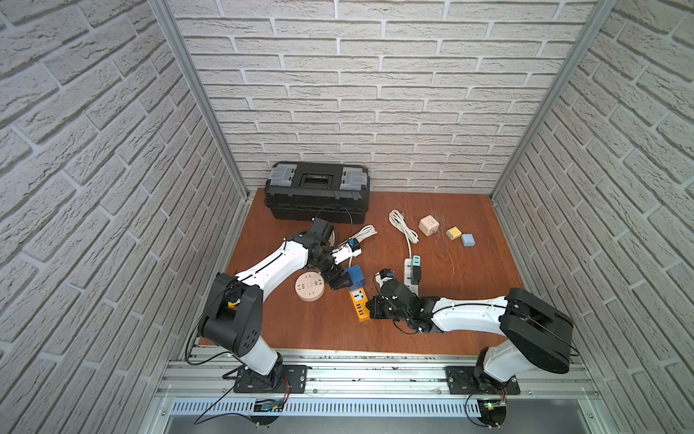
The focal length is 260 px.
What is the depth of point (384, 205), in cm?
120.0
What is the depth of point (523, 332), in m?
0.445
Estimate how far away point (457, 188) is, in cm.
125.6
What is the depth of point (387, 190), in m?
1.252
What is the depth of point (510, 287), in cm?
95.4
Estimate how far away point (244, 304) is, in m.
0.448
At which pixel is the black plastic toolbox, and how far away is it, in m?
(328, 192), 0.998 m
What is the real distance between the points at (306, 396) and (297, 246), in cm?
44.6
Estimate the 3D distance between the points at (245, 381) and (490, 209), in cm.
114.6
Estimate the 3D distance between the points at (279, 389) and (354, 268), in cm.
40.5
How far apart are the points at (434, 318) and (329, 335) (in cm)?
38.3
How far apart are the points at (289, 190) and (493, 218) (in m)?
0.880
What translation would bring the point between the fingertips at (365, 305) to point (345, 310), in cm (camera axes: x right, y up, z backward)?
-6.9, -2.5, -2.7
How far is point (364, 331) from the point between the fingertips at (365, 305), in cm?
8.2
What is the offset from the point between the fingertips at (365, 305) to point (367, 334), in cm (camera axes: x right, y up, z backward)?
0.3, -8.6, 2.2
